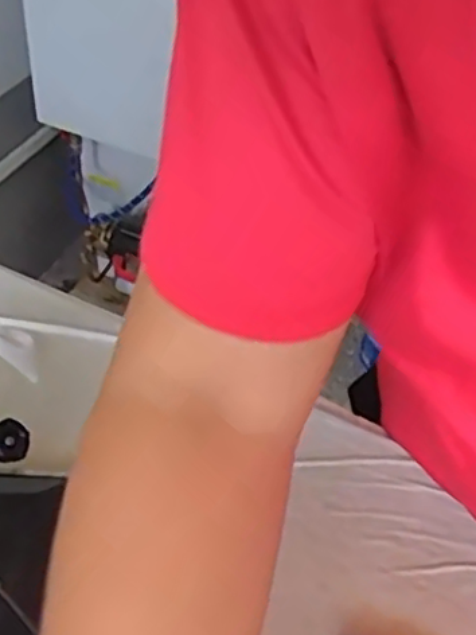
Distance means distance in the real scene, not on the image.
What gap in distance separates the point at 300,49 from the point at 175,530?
0.557ft

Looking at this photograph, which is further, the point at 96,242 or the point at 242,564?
the point at 96,242

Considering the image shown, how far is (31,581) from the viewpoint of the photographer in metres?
0.424

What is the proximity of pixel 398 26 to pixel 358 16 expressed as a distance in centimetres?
1.2

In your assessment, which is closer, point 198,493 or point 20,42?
point 198,493

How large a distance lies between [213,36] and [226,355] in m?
0.120

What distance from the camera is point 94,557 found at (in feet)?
0.953

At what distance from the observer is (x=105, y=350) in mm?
564

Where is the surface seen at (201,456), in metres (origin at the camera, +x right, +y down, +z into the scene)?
(-0.014, 0.052, 0.303)

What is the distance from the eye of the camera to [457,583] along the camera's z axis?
47.2 centimetres

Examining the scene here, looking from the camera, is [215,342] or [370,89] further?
[215,342]

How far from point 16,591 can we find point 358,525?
20.2 centimetres

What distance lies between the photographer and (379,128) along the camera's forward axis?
0.861ft

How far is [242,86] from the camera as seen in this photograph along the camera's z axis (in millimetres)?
269

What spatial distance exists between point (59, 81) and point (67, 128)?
0.074m

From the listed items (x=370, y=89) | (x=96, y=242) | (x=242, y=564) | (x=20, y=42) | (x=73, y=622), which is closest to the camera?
(x=370, y=89)

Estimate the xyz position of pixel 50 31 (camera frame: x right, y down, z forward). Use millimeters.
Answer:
(-278, -423, 1193)

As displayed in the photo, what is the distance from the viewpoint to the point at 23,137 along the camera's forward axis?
4.299 feet

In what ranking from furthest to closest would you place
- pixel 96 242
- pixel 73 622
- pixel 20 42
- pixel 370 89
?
pixel 96 242 → pixel 20 42 → pixel 73 622 → pixel 370 89

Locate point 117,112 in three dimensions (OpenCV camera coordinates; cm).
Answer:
(-20.3, -34.6, 136.5)

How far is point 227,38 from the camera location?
26.6cm

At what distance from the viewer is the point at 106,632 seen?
0.921 ft

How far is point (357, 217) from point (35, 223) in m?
1.201
